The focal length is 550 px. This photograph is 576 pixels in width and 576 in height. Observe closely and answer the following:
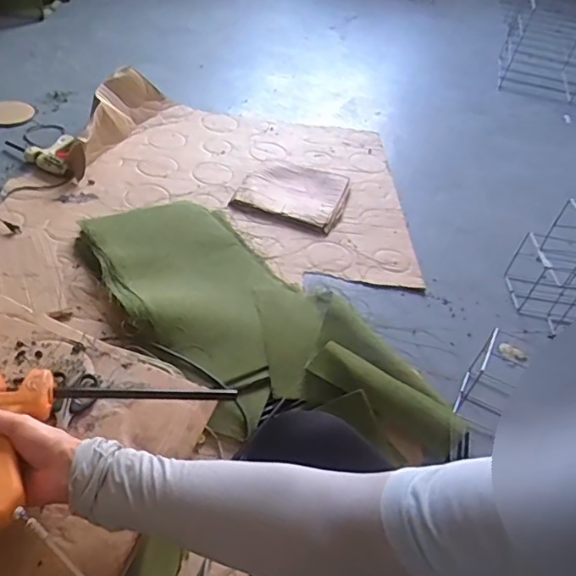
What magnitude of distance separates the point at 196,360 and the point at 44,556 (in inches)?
22.43

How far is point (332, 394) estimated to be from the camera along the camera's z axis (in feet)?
3.438

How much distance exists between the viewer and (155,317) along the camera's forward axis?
1.059 m

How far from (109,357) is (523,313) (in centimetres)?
104.5

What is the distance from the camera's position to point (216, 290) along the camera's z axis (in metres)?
1.158

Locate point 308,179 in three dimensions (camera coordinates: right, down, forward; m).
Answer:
(0.054, -0.311, 1.603)

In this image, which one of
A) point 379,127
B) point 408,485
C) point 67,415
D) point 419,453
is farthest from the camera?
point 379,127

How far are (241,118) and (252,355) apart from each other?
3.483 feet

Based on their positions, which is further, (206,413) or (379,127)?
(379,127)

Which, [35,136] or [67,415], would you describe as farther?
[35,136]

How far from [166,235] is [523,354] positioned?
0.834 metres

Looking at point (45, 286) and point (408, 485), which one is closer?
point (408, 485)

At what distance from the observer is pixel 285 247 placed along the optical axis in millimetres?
1399

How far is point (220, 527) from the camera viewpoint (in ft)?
1.385

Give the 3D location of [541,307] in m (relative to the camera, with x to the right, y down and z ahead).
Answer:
(0.589, 0.047, 1.370)

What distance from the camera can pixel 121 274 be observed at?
116.1cm

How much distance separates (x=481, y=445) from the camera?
1.056 meters

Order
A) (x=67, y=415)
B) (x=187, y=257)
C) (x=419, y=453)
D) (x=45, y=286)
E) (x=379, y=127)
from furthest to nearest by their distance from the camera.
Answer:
(x=379, y=127) → (x=187, y=257) → (x=45, y=286) → (x=419, y=453) → (x=67, y=415)

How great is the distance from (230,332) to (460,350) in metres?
0.507

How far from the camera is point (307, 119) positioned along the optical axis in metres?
1.945

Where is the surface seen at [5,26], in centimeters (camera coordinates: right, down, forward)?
(-110.5, -102.2, 206.6)

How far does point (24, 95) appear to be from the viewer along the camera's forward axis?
179.3 cm

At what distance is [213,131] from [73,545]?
1.470 metres
